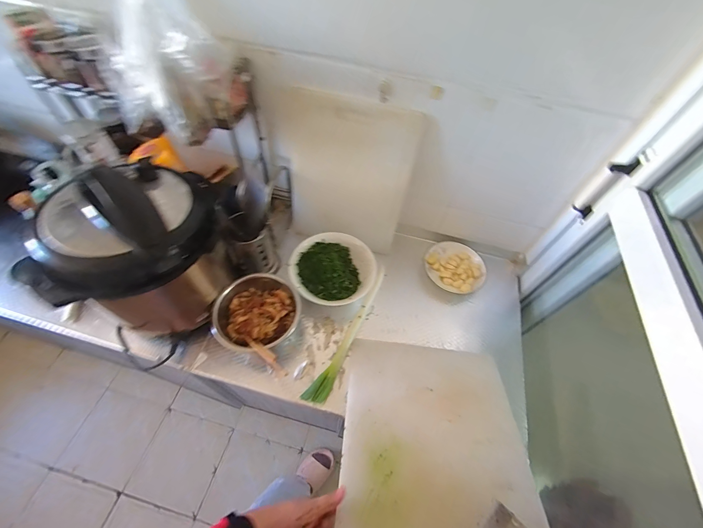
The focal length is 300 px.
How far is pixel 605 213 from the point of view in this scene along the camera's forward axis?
0.626m

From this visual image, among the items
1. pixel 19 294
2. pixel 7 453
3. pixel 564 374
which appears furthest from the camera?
pixel 7 453

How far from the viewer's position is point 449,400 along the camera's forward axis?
645 millimetres

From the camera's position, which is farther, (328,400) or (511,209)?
(511,209)

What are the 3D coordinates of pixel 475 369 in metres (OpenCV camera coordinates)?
(0.278, 0.237, 0.684)

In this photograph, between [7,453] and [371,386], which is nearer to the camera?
[371,386]

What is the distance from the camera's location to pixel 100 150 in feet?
2.735

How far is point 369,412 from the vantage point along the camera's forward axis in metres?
0.611

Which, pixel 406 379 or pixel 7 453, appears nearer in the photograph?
pixel 406 379

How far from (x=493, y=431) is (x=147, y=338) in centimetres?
80.6

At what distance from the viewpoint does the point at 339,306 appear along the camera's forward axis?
0.794 m

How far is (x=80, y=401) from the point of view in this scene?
4.548 feet

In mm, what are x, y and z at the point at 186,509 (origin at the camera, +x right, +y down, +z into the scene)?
(-637, 944, 1173)

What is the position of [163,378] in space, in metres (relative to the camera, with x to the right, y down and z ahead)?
(-0.879, 0.535, 1.423)

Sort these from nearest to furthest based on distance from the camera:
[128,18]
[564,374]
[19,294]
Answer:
[128,18] < [564,374] < [19,294]

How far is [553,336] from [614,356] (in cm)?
12.9

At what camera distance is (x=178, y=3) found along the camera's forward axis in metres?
0.578

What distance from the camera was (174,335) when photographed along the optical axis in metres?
0.717

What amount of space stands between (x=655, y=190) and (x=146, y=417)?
1861mm

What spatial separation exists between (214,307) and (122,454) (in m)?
1.113

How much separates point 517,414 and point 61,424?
1.811 metres

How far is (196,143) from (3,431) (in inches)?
67.98

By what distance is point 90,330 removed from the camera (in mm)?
764
